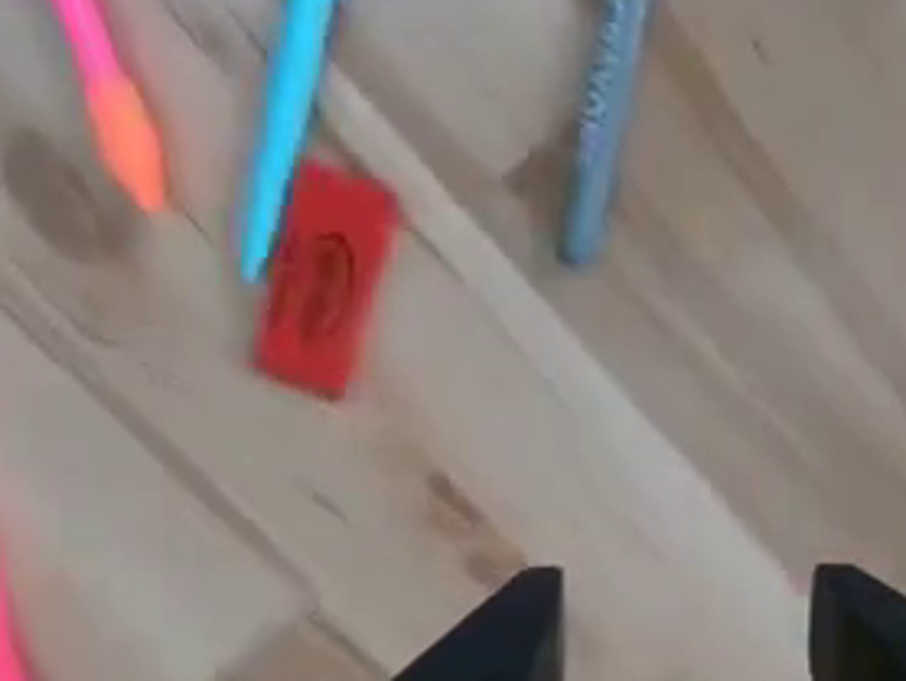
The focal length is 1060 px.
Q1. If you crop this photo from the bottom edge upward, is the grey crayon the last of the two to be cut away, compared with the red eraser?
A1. Yes.

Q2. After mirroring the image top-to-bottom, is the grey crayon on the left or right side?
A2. Right.

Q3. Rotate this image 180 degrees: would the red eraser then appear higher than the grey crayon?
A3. Yes.

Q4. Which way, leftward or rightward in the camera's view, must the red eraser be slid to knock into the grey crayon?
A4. Rightward.

